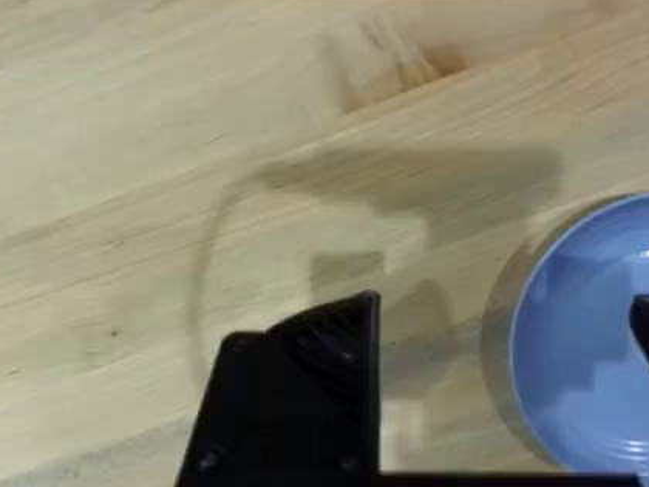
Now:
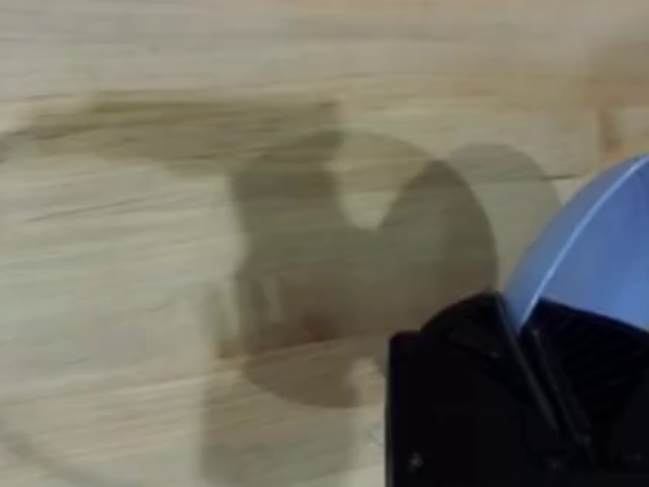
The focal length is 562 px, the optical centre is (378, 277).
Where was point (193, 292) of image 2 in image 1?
[307, 49]
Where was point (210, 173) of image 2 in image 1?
out of view
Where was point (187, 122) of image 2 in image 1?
out of view
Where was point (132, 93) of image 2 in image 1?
out of view
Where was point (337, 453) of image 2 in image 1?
[497, 199]
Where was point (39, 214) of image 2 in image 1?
[155, 3]
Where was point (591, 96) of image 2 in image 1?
out of view
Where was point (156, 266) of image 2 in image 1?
[266, 29]
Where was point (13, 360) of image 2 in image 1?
[165, 146]
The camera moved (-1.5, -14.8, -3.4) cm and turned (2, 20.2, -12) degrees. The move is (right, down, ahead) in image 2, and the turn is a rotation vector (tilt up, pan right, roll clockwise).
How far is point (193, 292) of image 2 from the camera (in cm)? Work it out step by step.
In image 1: (307, 49)
Lens distortion: small
Corrected for the turn = (307, 49) rotated by (-2, -20.2, 12) degrees = (146, 18)
Parallax in y = 18 - 292 = -274 px
Pixels from centre = 18 - 277 = -259 px
Depth = (focal length * move down - pixels from centre * move ahead) / parallax = (562 * (-14.8) - (-259) * (-3.4)) / (-274) = (-8317.6 - 880.6) / (-274) = -9198.2 / (-274) = 33.6 cm
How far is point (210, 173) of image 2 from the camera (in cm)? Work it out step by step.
In image 1: out of view, so can't triangulate
Depth by eye ≈ 33.1 cm
